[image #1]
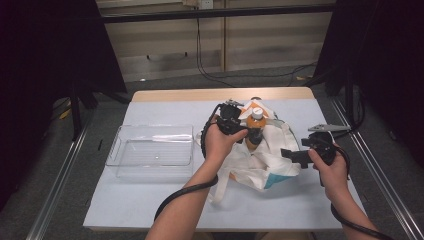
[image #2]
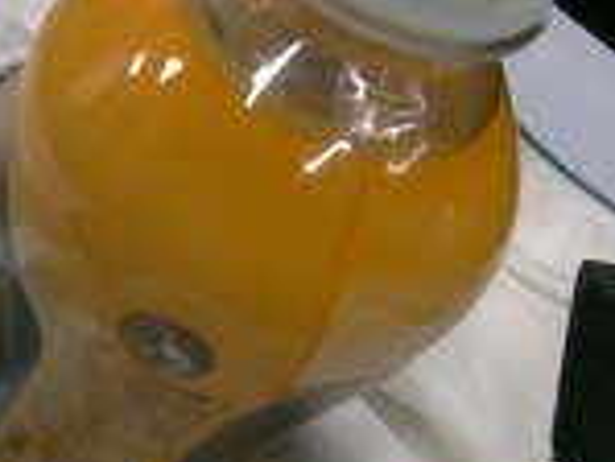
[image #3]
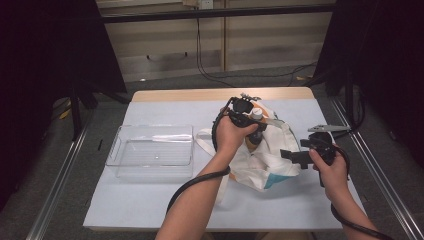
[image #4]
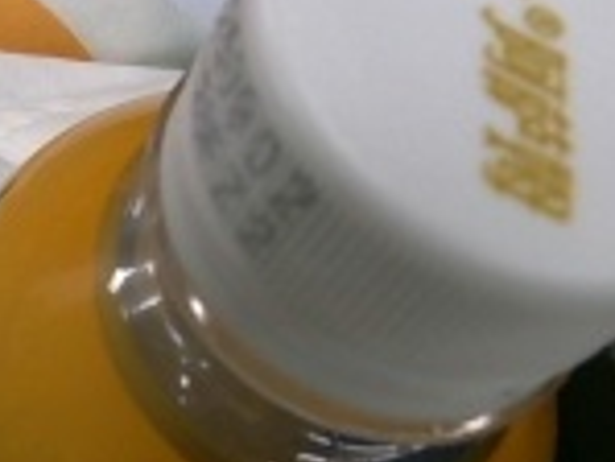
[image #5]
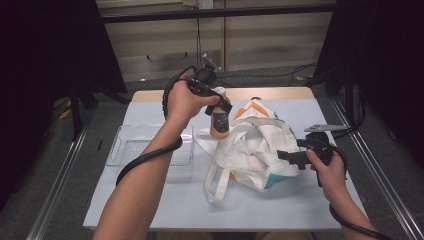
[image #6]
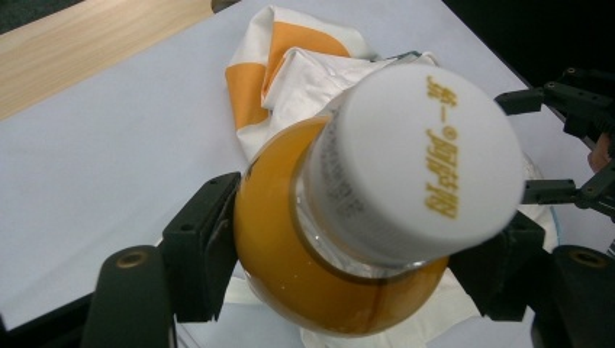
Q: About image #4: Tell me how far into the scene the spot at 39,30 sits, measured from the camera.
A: 6.8 in.
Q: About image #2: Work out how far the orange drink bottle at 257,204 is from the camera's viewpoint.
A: 3.4 in.
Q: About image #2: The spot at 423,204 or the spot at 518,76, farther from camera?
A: The spot at 518,76.
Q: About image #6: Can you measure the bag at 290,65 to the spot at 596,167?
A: 10.3 in.
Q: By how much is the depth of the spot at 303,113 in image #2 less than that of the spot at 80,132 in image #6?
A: 7.9 in.
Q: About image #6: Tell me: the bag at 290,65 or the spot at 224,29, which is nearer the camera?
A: The bag at 290,65.
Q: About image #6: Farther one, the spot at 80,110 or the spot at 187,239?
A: The spot at 80,110.
